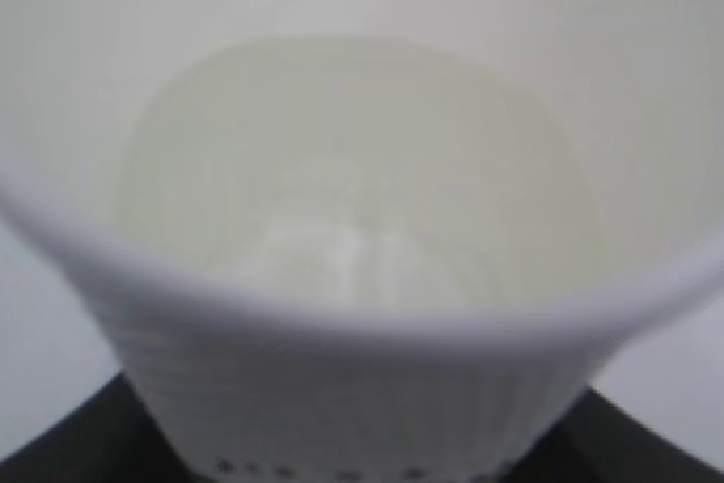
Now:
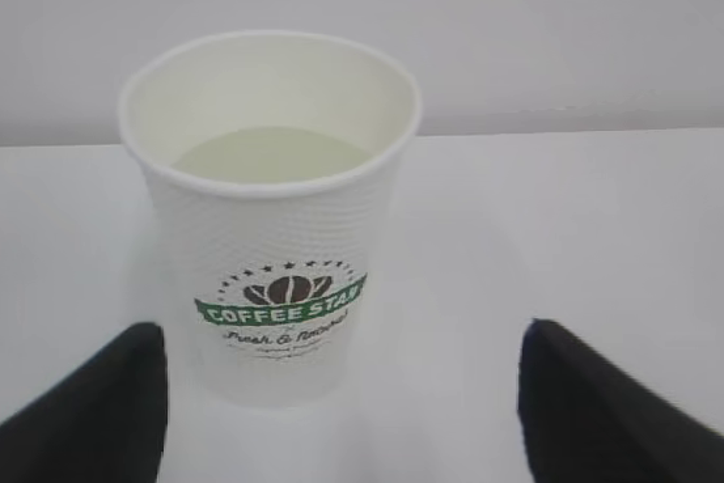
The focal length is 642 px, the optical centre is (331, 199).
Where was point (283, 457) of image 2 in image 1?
out of view
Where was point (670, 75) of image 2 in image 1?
out of view
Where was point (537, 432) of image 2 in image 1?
on the gripper
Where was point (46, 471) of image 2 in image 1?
on the gripper
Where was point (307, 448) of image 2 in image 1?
out of view
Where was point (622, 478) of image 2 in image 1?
on the gripper
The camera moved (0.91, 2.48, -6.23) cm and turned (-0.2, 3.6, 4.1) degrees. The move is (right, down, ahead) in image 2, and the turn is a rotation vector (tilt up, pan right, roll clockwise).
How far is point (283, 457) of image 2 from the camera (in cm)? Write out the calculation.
Same point in image 1: out of view, so can't triangulate
Estimated depth: about 22.7 cm
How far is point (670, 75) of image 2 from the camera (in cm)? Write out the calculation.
Same point in image 1: out of view, so can't triangulate
Estimated depth: about 40.8 cm
